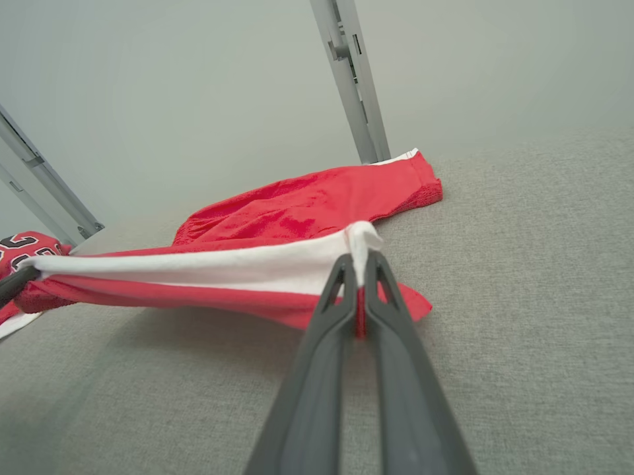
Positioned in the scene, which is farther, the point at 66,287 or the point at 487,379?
the point at 66,287

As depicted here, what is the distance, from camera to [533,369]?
15.8 centimetres

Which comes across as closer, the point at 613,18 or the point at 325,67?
the point at 613,18

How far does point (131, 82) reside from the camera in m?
0.83

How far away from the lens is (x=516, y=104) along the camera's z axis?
0.57 meters

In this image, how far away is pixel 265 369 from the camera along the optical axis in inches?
8.87

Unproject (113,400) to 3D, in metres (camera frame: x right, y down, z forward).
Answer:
(-0.155, 0.125, 0.262)

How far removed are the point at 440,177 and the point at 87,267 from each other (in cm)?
32.4

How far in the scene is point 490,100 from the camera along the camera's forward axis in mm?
585

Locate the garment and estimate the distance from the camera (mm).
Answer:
[294, 218], 326 mm

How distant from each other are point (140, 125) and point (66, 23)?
260 millimetres

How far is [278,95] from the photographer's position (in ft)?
2.40

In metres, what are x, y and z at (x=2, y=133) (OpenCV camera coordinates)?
(-0.940, -0.313, 1.030)

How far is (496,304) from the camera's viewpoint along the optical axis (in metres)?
0.19

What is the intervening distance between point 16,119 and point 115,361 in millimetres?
1129

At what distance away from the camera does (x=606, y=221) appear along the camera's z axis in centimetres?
21.2

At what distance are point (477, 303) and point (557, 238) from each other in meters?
0.08

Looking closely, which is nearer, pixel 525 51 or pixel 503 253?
pixel 503 253

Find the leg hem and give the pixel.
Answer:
[358,274]
